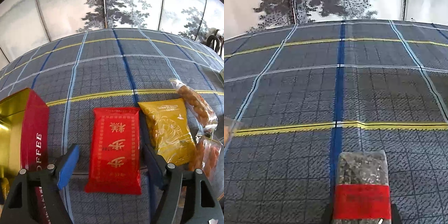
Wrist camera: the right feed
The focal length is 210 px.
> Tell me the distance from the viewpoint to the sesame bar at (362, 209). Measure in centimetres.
8.8 centimetres
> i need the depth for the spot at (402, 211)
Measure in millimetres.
116 millimetres
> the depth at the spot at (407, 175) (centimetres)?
13.7 centimetres
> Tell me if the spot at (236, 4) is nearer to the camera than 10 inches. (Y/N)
N
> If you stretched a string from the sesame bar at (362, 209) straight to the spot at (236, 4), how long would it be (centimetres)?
102.8 centimetres
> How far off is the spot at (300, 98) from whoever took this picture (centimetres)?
22.2 centimetres
